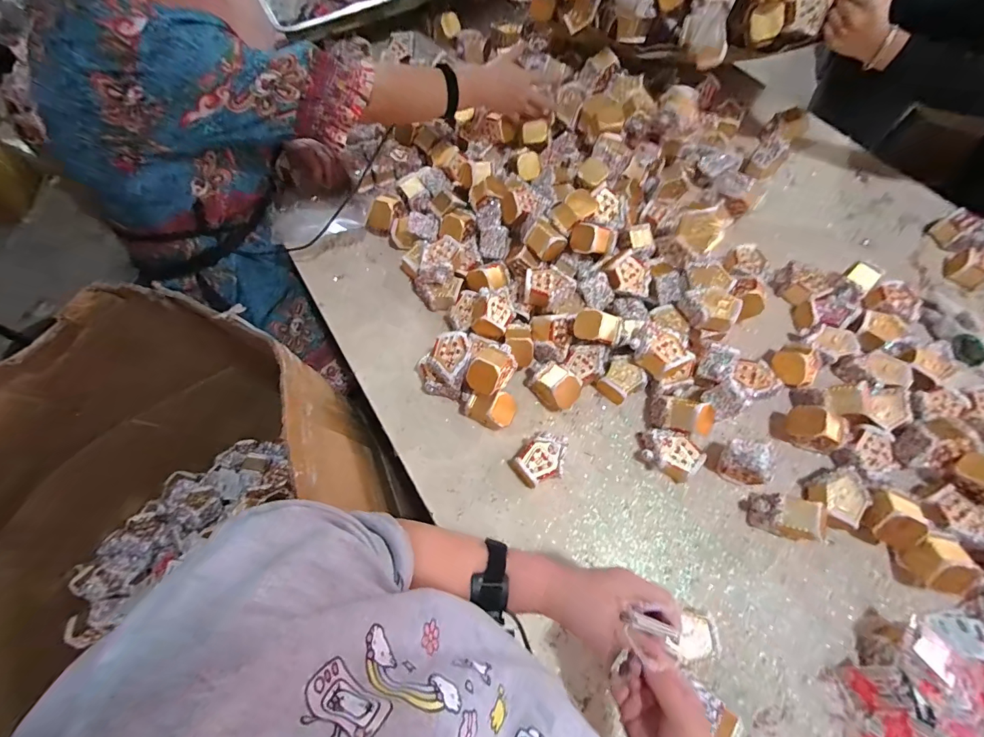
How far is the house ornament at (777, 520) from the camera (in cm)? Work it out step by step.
Edges: (739, 505), (825, 525)
True span: about 11.9 cm
Span in the image = sqrt((825 - 739)^2 + (525 - 505)^2) = 88 px
Focal length: about 410 px
Depth = focal length * true span / span in the image = 410 * 11.9 / 88 = 55.4 cm
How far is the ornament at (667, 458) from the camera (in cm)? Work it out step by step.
Edges: (638, 434), (700, 469)
True span: about 10.4 cm
Span in the image = sqrt((700 - 638)^2 + (469 - 434)^2) = 71 px
Depth = focal length * true span / span in the image = 410 * 10.4 / 71 = 60.1 cm
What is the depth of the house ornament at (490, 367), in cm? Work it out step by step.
Edges: (502, 349), (476, 394)
True span: about 7.5 cm
Span in the image = sqrt((502 - 476)^2 + (394 - 349)^2) = 52 px
Depth = focal length * true span / span in the image = 410 * 7.5 / 52 = 59.1 cm
